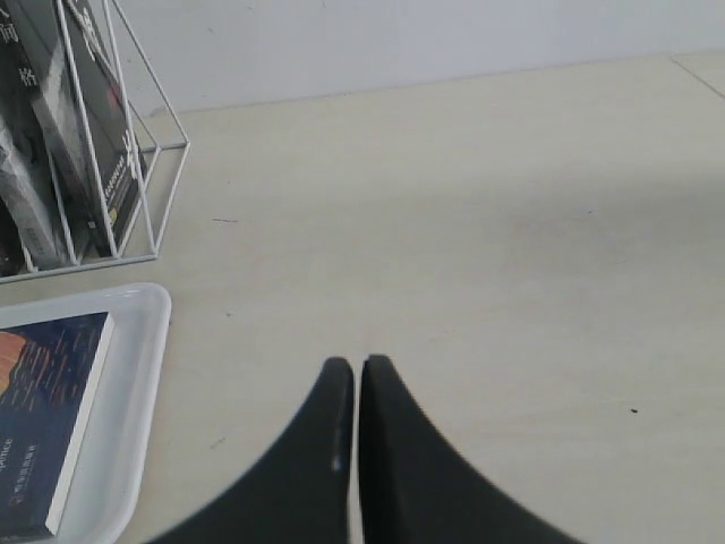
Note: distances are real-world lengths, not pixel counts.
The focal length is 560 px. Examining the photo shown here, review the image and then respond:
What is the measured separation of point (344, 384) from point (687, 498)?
0.229 m

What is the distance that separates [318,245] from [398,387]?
330 millimetres

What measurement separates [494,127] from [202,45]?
0.325 metres

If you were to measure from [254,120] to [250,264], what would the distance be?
25.5cm

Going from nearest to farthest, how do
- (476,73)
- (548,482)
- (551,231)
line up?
(548,482), (551,231), (476,73)

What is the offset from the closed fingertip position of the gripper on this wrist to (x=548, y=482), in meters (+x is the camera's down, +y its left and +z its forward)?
(0.078, -0.089, 0.145)

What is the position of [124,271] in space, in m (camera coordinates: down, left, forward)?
(0.018, 0.182, 0.432)

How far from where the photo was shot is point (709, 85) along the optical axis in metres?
0.567

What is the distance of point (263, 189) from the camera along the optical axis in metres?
0.502

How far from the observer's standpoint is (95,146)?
43.6 centimetres

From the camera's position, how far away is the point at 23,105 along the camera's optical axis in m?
0.394

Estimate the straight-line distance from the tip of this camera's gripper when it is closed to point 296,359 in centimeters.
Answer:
22.8

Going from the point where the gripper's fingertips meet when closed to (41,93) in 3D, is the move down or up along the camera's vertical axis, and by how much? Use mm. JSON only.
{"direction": "up", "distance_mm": 132}

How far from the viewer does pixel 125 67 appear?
2.042 feet

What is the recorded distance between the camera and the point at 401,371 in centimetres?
32.6

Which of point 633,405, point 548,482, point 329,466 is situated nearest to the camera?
point 329,466

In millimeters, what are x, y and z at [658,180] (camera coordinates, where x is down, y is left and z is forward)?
(-54, -236, 446)

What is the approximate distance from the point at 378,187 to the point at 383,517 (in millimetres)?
418

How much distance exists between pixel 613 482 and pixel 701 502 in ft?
0.120

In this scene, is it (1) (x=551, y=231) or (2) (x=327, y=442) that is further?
(1) (x=551, y=231)

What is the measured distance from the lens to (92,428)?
0.311 metres

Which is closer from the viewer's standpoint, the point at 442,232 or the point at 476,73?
the point at 442,232

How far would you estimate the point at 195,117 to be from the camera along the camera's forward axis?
64.4 cm

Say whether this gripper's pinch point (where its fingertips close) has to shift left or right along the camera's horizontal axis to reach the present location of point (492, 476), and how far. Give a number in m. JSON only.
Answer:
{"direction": "right", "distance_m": 0.064}

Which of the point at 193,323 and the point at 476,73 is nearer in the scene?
the point at 193,323

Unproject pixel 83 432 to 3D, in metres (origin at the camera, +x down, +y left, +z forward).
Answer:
(0.101, 0.152, 0.308)

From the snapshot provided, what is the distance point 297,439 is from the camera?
0.083m
